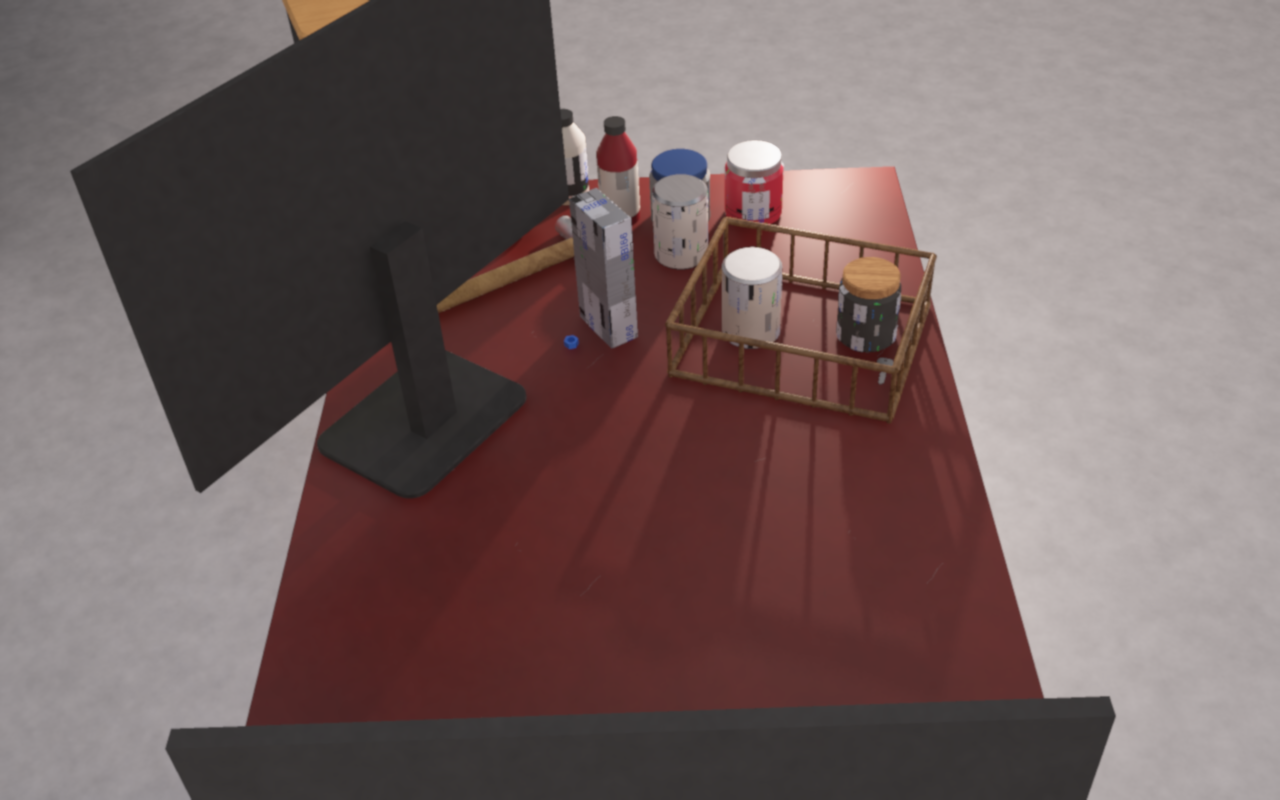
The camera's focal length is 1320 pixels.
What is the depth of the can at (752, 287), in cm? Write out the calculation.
True size ≈ 11.0 cm
Edges: (752, 248), (752, 337)
Size in pixels = 337 − 248 = 89 px
Distance = focal length × true size ÷ size in pixels = 1320 × 11.0 ÷ 89 = 163.1 cm
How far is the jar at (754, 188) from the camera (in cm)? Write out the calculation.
True size ≈ 11.1 cm
Edges: (754, 141), (754, 221)
Size in pixels = 221 − 141 = 80 px
Distance = focal length × true size ÷ size in pixels = 1320 × 11.1 ÷ 80 = 183.2 cm
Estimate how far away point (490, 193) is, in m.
1.536
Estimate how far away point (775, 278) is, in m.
1.608
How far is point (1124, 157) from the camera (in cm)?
313.4
